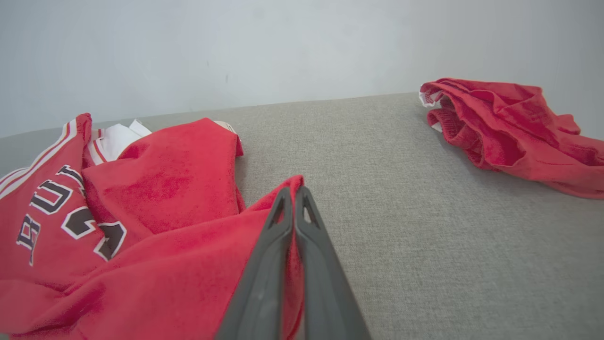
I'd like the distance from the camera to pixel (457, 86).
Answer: About 9.2 in
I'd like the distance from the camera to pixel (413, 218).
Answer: About 7.1 in
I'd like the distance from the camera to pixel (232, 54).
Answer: About 19.5 in
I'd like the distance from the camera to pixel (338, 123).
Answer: About 11.7 in
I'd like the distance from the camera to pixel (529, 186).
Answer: About 7.7 in
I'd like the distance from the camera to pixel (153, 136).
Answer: About 8.8 in
